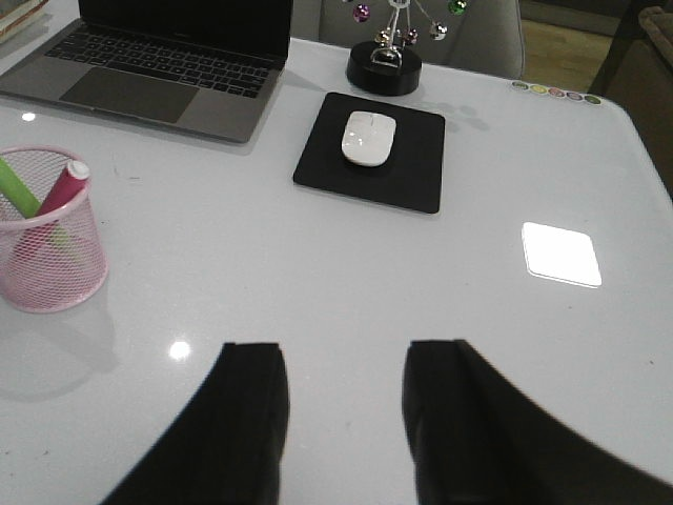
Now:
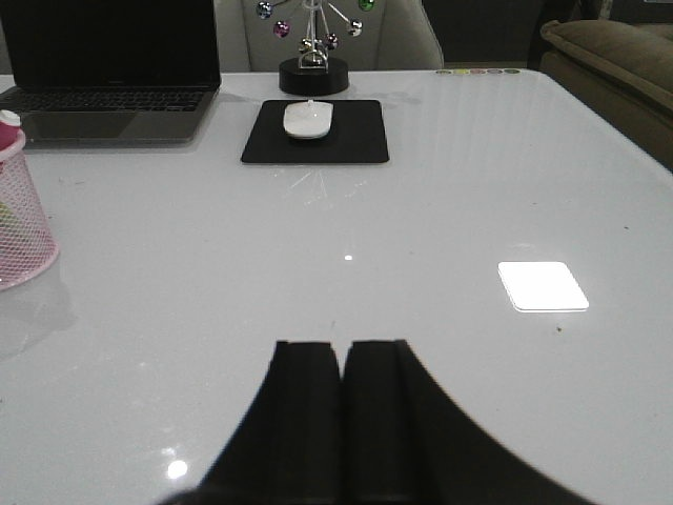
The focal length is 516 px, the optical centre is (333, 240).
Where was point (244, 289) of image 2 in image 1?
hidden
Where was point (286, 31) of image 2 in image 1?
[366, 16]
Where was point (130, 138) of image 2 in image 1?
[189, 126]
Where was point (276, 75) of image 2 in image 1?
[345, 53]
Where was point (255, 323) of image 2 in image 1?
hidden
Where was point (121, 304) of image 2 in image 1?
[159, 352]
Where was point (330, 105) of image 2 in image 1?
[394, 123]
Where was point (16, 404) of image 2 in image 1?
[59, 455]
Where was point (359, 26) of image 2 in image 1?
[443, 31]
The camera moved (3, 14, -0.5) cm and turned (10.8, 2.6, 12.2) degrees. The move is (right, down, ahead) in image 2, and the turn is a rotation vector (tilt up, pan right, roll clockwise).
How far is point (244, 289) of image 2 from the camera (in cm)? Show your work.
Same point in image 1: hidden, so can't triangulate
Depth by eye ≈ 38.3 cm
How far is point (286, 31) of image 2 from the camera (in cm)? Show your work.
Same point in image 1: (366, 16)
Lens distortion: small
Corrected for the turn = (366, 16) rotated by (-10.8, -2.6, -12.2) degrees = (306, 124)
Parallax in y = 124 - 31 = 93 px
Pixels from centre = 124 - 240 = -116 px
Depth = (focal length · move down - pixels from centre · move ahead) / parallax = (516 · 14 - (-116) · (-0.5)) / 93 = (7224 - 58) / 93 = 7166 / 93 = 77.1 cm
